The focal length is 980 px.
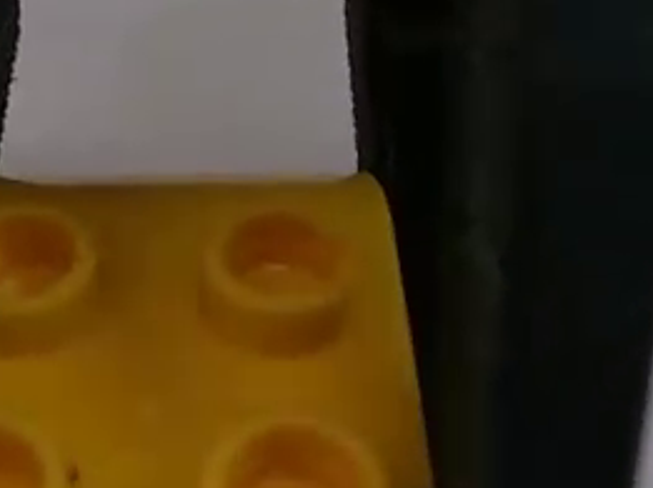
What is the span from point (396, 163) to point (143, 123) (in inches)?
3.79

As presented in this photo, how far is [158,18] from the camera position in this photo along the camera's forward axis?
0.18 metres

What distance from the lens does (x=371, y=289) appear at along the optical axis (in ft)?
0.22

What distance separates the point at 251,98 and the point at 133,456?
0.12 meters

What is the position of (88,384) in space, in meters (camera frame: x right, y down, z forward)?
(-0.014, 0.008, 0.056)

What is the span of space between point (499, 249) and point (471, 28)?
10 mm

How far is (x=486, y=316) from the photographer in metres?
0.04

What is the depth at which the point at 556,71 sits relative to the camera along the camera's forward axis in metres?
0.04

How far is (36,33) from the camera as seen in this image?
180 mm

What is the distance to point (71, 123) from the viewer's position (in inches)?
6.42

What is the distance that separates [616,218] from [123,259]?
0.110ft

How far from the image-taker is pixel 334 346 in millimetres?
59

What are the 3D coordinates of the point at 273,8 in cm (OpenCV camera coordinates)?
(-1.0, -4.5, 18.9)

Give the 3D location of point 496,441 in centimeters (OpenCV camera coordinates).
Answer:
(0.7, 0.9, 4.4)

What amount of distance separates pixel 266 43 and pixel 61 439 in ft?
0.45

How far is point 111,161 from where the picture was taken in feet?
0.52

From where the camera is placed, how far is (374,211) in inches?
2.87
